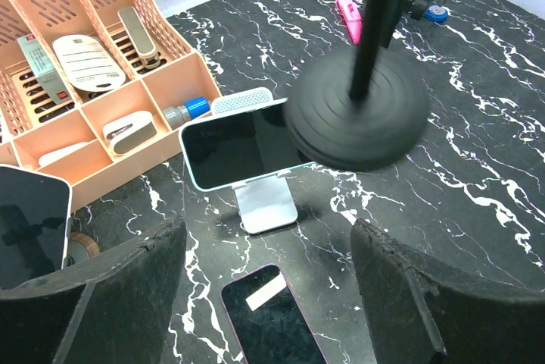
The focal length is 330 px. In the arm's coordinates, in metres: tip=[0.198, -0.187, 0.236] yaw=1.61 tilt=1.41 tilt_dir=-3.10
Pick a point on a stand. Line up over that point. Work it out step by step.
Stand: at (268, 212)
Spot straight below the gripper: (277, 310)
Offset right in the picture: about -0.011 m
Offset up in the picture: about 0.113 m
Picture right, in the arm's axes = (cos(yaw), sin(yaw)) = (cos(1.61), sin(1.61)) = (-0.039, 0.999)
Picture up, in the arm's axes = (-sin(yaw), cos(yaw)) = (-0.999, -0.039)
Move = offset right * picture right + offset up * picture up = -0.011 * (-0.039, 0.999) + 0.113 * (-0.999, -0.039) = (-0.112, -0.015) m
Goal = tip + move = (0.198, -0.187) + (-0.112, -0.015) = (0.086, -0.202) m
Length of the move = sqrt((-0.112)^2 + (-0.015)^2) = 0.113 m
Lined up before the move (within 0.02 m)? 0.113 >= 0.02, so no
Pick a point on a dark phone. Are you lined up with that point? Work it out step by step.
Dark phone: at (241, 148)
Spot straight below the gripper: (277, 310)
Offset right in the picture: about -0.034 m
Offset up in the picture: about 0.146 m
Picture right, in the arm's axes = (cos(yaw), sin(yaw)) = (cos(1.61), sin(1.61)) = (-0.039, 0.999)
Picture up, in the arm's axes = (-sin(yaw), cos(yaw)) = (-0.999, -0.039)
Move = offset right * picture right + offset up * picture up = -0.034 * (-0.039, 0.999) + 0.146 * (-0.999, -0.039) = (-0.145, -0.040) m
Goal = tip + move = (0.198, -0.187) + (-0.145, -0.040) = (0.053, -0.227) m
Length of the move = sqrt((-0.145)^2 + (-0.040)^2) = 0.150 m
Lined up (within 0.02 m)? 0.150 >= 0.02, so no
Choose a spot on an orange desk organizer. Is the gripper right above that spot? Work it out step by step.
Orange desk organizer: at (48, 125)
Spot straight below the gripper: (277, 310)
Offset right in the picture: about -0.267 m
Offset up in the picture: about 0.194 m
Picture right, in the arm's axes = (cos(yaw), sin(yaw)) = (cos(1.61), sin(1.61)) = (-0.039, 0.999)
Picture up, in the arm's axes = (-sin(yaw), cos(yaw)) = (-0.999, -0.039)
Move = offset right * picture right + offset up * picture up = -0.267 * (-0.039, 0.999) + 0.194 * (-0.999, -0.039) = (-0.183, -0.274) m
Goal = tip + move = (0.198, -0.187) + (-0.183, -0.274) = (0.015, -0.461) m
Length of the move = sqrt((-0.183)^2 + (-0.274)^2) = 0.329 m
Lined up (within 0.02 m)? 0.329 >= 0.02, so no
